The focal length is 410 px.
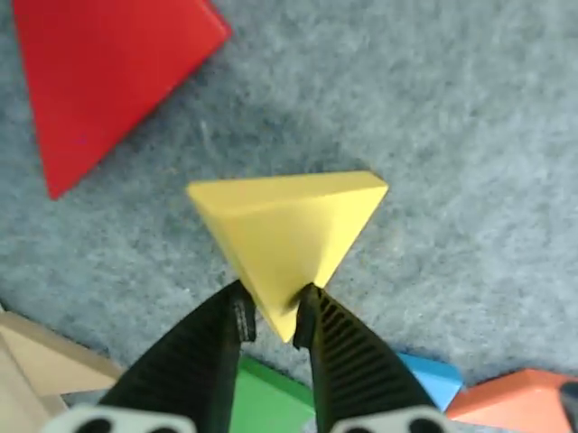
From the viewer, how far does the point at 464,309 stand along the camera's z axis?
14.2 centimetres

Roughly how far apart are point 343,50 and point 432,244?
6.5 cm

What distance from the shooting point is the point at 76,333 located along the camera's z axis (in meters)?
0.150

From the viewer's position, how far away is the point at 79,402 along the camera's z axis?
6.64 inches

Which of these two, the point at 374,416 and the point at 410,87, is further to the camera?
the point at 410,87

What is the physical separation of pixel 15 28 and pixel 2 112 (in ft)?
0.078

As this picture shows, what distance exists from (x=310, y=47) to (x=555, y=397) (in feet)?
0.484

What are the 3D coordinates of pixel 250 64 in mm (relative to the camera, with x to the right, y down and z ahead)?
(-13, -40, 106)

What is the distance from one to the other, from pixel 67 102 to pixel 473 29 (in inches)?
4.04

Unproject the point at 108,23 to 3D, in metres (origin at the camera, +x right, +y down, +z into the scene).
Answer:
(-0.044, -0.044, 0.093)

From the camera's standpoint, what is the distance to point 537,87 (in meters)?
0.108

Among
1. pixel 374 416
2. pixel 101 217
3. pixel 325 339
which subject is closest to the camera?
pixel 374 416

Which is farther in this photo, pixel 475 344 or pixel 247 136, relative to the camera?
pixel 475 344

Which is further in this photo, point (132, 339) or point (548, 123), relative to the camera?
point (132, 339)

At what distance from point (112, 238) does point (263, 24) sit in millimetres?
80

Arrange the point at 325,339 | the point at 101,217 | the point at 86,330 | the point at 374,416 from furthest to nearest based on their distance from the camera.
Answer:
the point at 86,330 → the point at 101,217 → the point at 325,339 → the point at 374,416

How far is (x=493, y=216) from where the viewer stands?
125mm

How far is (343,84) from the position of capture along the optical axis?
0.108m

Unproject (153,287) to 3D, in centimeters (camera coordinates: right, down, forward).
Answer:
(-5.0, 2.4, 13.9)

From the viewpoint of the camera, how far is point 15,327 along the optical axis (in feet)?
0.460

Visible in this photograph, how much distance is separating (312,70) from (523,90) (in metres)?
0.056

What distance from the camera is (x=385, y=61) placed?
0.105 m

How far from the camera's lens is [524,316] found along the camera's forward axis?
14.3 centimetres
